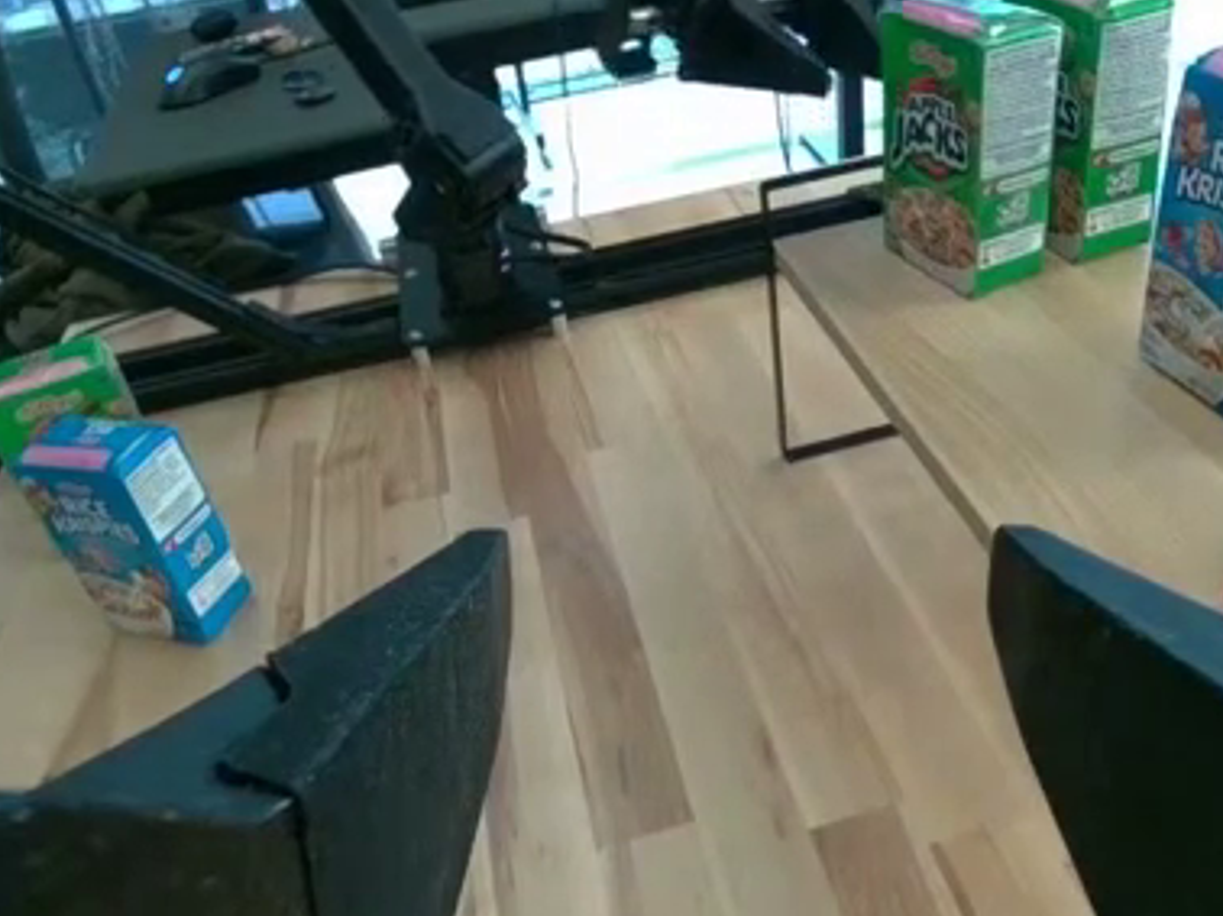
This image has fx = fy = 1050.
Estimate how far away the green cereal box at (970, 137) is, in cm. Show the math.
Physical size ~ 12.7 cm
Opposite edges: (970, 1), (970, 292)
Size in pixels = 292 - 1 = 291 px
Distance from the camera = focal length * physical size / size in pixels = 1050 * 12.7 / 291 = 45.8 cm
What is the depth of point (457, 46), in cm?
107.4
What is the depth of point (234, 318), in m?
0.766
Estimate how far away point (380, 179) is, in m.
1.148
